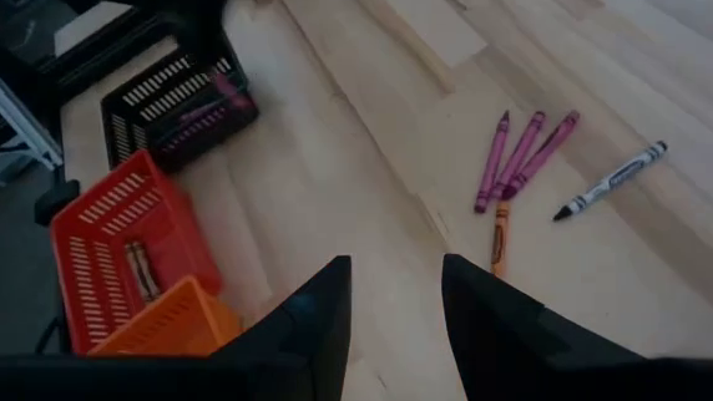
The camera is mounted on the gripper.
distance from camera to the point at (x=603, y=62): 32.8 centimeters
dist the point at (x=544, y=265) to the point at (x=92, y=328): 34.9 centimeters
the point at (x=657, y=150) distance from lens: 28.4 centimeters
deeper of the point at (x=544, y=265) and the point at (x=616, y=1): The point at (x=616, y=1)
